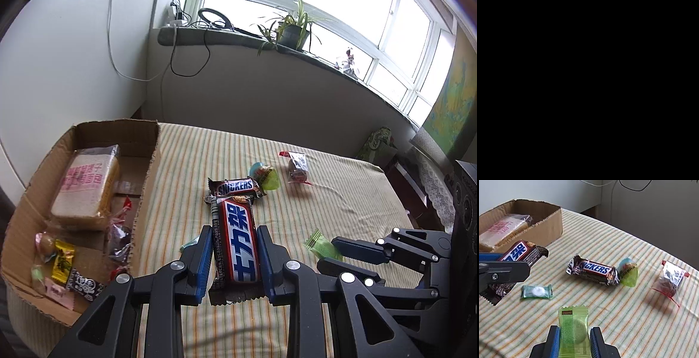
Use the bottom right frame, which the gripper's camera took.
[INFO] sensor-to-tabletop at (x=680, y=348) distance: 181 millimetres
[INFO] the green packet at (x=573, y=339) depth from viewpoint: 112 millimetres
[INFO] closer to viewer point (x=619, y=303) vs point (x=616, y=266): point (x=619, y=303)
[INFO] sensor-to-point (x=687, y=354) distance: 175 millimetres
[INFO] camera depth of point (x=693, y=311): 225 millimetres
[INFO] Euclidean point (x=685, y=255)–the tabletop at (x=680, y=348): 585 millimetres
